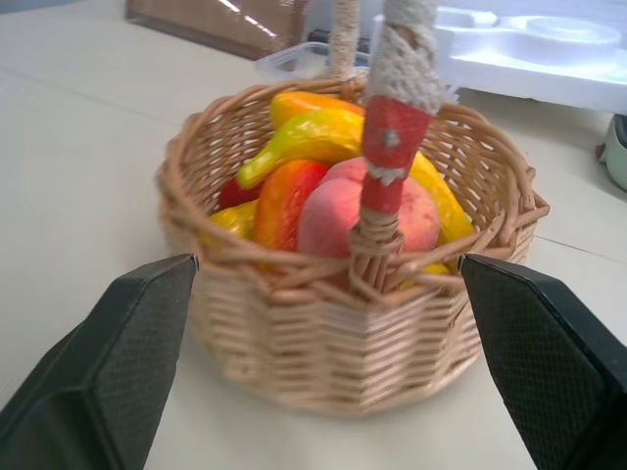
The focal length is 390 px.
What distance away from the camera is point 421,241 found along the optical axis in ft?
0.523

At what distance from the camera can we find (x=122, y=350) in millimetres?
62

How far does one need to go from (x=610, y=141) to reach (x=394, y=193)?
1.278 ft

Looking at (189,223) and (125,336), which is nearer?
(125,336)

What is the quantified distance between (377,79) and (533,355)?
0.066 meters

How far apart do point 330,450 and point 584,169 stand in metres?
0.384

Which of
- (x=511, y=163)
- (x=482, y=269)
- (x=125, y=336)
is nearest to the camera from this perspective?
(x=125, y=336)

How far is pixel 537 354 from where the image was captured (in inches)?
2.72

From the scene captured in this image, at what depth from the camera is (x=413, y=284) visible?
0.131 m

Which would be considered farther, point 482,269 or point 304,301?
point 304,301

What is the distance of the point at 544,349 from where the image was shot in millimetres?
67

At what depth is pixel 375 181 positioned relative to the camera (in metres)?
0.102

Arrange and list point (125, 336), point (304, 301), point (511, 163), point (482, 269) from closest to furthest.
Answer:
point (125, 336), point (482, 269), point (304, 301), point (511, 163)

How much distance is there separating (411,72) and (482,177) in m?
0.162

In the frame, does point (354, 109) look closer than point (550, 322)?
No

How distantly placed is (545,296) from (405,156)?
4.5 cm

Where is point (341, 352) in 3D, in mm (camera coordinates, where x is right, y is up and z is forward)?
(13, -47, 152)

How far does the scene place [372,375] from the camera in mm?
159

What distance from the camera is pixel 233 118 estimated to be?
0.244m

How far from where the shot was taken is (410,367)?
0.165 metres

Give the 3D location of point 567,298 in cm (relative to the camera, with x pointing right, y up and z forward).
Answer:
(4.7, -1.2, 6.9)

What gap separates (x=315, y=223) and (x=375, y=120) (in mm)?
73

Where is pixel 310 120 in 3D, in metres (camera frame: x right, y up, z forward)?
(0.001, 0.064, 0.216)
